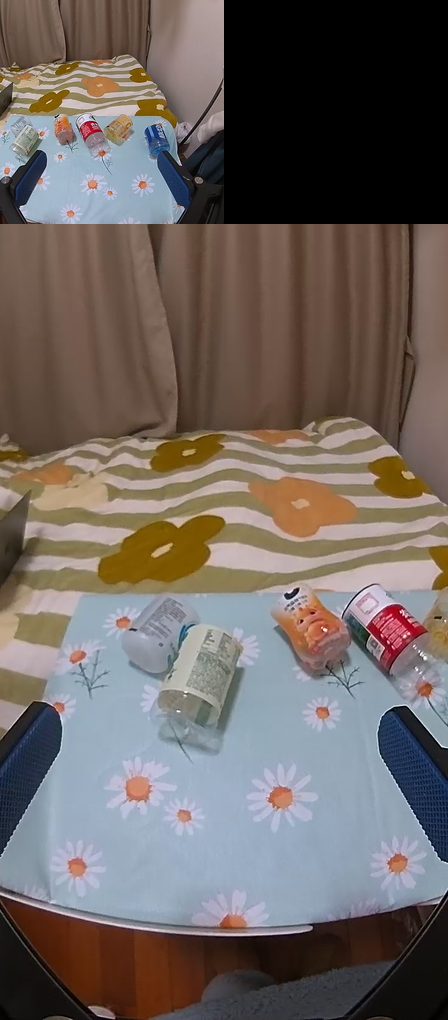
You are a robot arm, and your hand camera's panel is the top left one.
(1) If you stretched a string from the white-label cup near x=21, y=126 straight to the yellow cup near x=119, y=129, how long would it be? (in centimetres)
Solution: Roughly 34 cm in a straight line.
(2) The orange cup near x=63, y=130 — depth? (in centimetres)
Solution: 38 cm, roughly.
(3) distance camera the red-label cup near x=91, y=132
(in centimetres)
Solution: 37 cm from the camera.
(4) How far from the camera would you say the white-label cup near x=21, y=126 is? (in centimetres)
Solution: The depth is 40 cm.
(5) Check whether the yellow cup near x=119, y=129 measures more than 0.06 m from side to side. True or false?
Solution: true
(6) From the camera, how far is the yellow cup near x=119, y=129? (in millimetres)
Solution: Somewhere near 389 mm.
